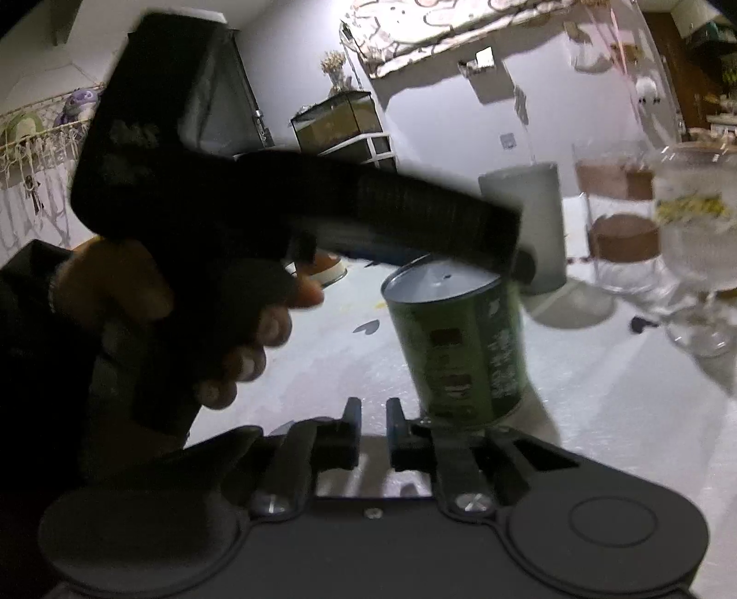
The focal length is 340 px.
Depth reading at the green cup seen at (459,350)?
about 152 millimeters
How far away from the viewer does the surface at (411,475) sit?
about 164 millimeters
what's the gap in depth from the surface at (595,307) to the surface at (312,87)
about 1044 millimeters
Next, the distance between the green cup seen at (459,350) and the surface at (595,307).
about 161 millimeters
